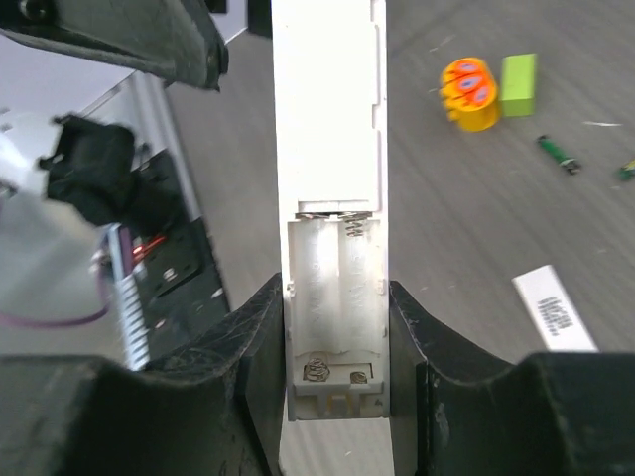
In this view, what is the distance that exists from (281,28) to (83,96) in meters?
0.716

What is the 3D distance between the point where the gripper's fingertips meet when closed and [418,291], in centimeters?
22.5

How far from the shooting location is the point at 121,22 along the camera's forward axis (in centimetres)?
12.1

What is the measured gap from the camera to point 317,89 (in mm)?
115

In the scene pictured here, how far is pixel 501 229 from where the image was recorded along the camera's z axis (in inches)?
13.64

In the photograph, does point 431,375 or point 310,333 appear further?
point 310,333

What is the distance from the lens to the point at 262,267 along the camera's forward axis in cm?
44.1

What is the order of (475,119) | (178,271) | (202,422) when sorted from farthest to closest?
(178,271)
(475,119)
(202,422)

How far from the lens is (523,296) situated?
31.9 cm

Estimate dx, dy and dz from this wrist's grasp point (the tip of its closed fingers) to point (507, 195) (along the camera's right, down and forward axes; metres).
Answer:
(0.155, -0.053, 0.206)

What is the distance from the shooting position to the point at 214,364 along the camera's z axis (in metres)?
0.075

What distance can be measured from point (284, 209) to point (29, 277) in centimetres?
63.0

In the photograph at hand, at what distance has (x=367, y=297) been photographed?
4.86 inches

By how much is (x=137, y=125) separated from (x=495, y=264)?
53.8 cm

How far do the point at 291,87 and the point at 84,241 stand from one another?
1.844 feet

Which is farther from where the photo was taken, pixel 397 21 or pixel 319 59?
pixel 397 21

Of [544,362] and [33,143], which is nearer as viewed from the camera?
[544,362]

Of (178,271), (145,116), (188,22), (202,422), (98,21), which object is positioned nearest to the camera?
(202,422)

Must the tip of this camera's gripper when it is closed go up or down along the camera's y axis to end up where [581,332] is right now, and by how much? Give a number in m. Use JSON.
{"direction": "down", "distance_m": 0.050}

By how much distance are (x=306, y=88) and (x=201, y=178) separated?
0.443 metres

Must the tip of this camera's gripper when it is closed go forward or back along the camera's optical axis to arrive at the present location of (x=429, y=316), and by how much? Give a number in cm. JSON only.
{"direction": "back", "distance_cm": 4.6}

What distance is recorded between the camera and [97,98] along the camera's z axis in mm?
718

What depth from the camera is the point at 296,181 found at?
0.383 feet

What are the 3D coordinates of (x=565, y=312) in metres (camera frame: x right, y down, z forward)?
(0.181, 0.055, 0.301)

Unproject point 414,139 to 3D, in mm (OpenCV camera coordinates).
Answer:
(96, -98, 420)

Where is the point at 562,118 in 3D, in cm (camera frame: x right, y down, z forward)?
(21.4, -10.5, 36.0)
